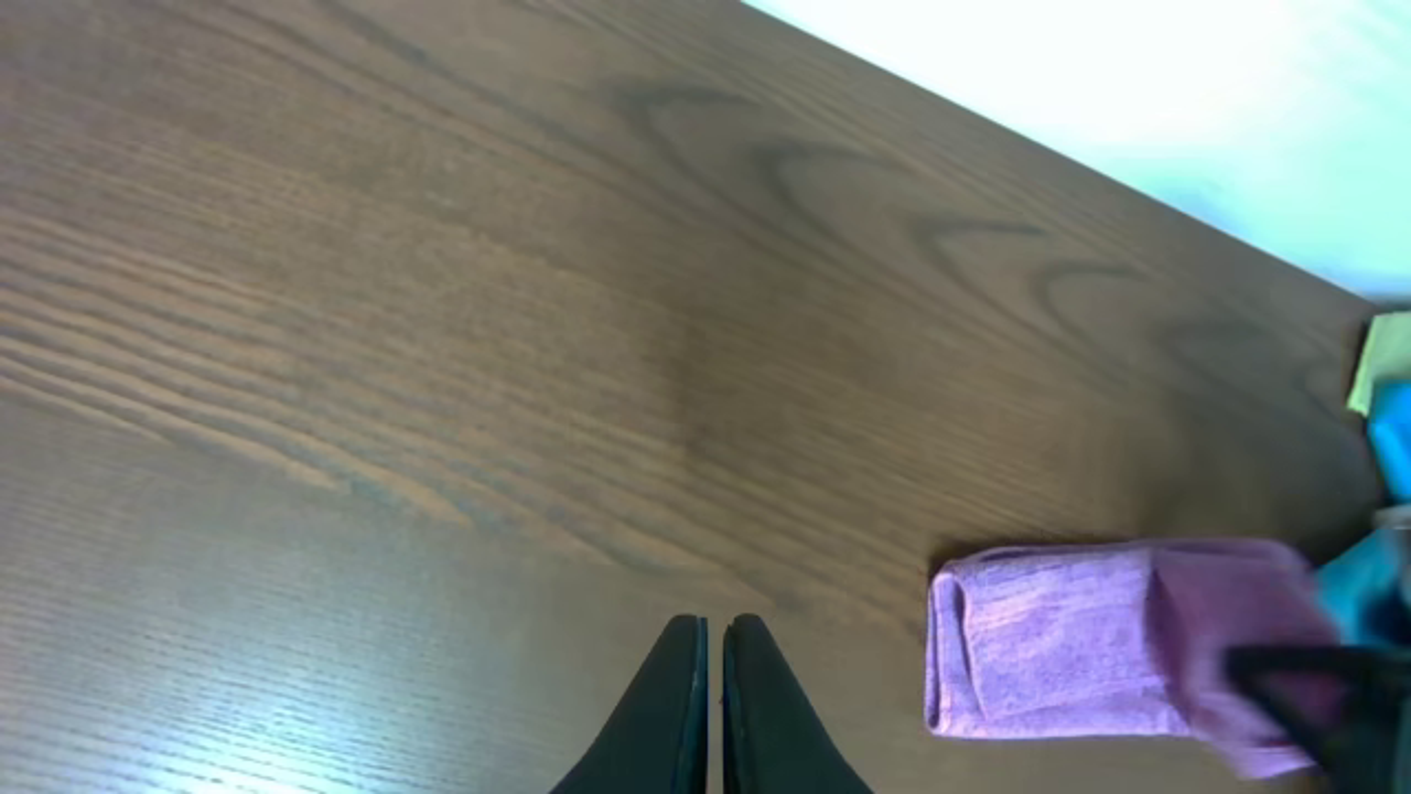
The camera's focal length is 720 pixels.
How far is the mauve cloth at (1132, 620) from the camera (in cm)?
42.4
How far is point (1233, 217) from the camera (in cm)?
54.2
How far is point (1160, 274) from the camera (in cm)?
51.8
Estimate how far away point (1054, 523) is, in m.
0.450
